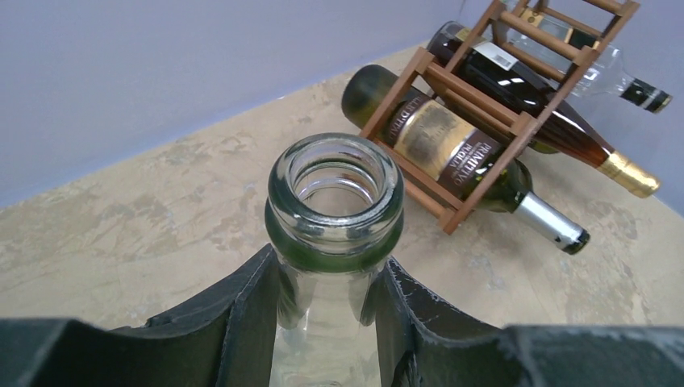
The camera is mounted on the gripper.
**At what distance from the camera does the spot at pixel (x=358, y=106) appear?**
39.5 cm

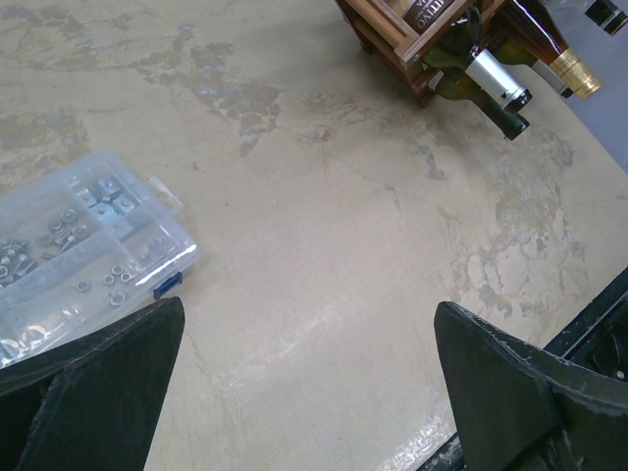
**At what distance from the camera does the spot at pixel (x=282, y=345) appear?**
40.0 cm

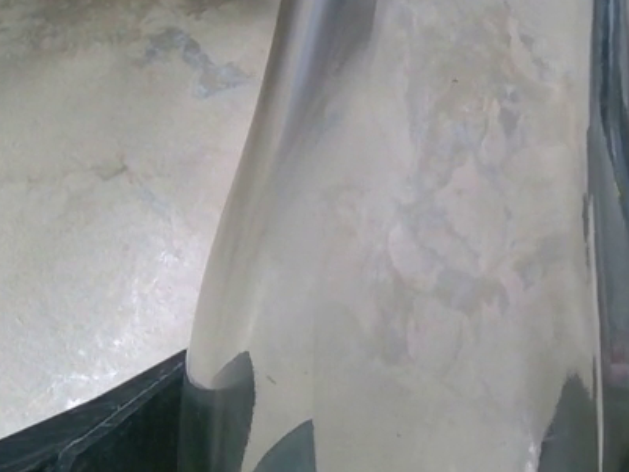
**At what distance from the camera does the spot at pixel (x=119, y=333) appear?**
30.4 cm

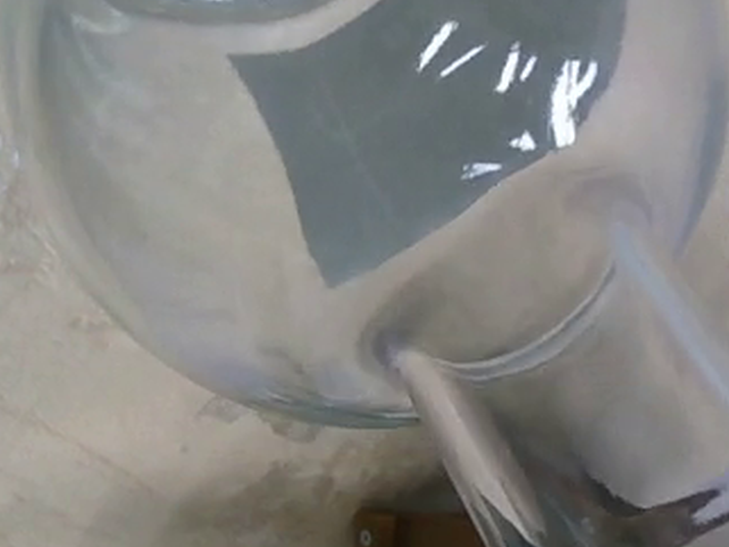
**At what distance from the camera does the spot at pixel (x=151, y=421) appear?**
36.3 cm

